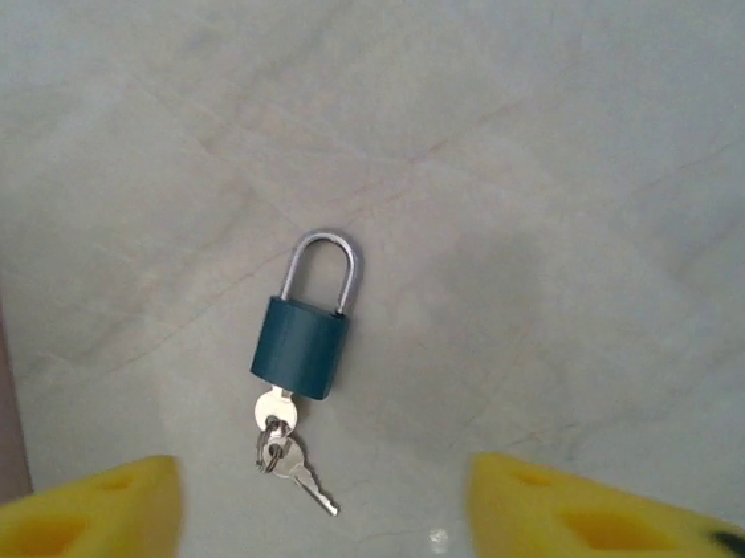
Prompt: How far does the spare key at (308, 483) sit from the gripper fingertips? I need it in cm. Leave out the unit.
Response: 7.3

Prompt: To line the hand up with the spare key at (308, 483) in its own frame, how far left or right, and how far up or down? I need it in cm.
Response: left 0.4, down 5.4

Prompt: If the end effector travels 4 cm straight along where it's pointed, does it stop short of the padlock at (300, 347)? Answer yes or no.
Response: Yes.

